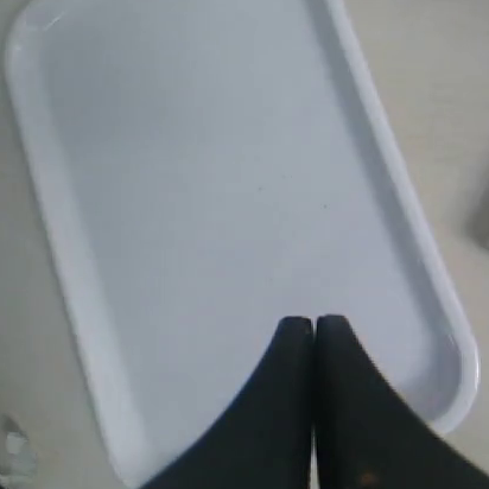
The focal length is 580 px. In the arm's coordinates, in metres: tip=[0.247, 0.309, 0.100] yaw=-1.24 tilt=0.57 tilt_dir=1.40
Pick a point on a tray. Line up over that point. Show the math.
Tray: at (224, 191)
Spot straight below the gripper: (455, 265)
Gap right in the picture ≈ -0.108 m
Gap up in the picture ≈ 0.021 m
Picture right, in the arm's axes = (cos(yaw), sin(yaw)) = (cos(-1.24), sin(-1.24)) = (0.325, -0.946)
Picture up, in the arm's axes = (-sin(yaw), cos(yaw)) = (0.946, 0.325)
Move = gap right × picture right + gap up × picture up = -0.108 × (0.325, -0.946) + 0.021 × (0.946, 0.325) = (-0.015, 0.109) m
New position = tip + move = (0.247, 0.309) + (-0.015, 0.109) = (0.232, 0.418) m
Length of the move = √((-0.015)² + 0.109²) = 0.110 m
Already lined up (within 0.02 m)? 0.110 ≥ 0.02, so no
